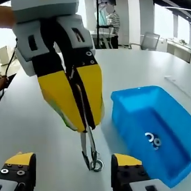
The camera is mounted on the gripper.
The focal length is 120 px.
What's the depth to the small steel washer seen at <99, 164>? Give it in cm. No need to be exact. ~14 centimeters.
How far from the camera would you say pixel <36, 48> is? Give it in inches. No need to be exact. ~4 inches.
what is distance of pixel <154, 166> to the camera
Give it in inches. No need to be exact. ~4 inches.
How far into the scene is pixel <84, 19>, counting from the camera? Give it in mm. ~3498 millimeters.
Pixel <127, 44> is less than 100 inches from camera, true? No.
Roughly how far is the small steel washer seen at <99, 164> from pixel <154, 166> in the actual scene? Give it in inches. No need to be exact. ~3 inches.
